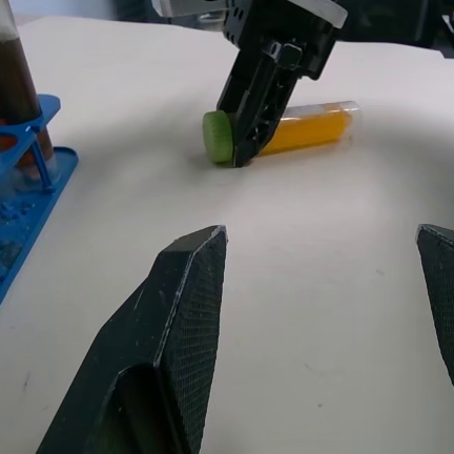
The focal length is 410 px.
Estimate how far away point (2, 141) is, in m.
0.213
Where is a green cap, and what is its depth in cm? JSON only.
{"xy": [218, 139], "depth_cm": 26.0}
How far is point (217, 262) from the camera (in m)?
0.094
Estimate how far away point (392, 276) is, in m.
0.196
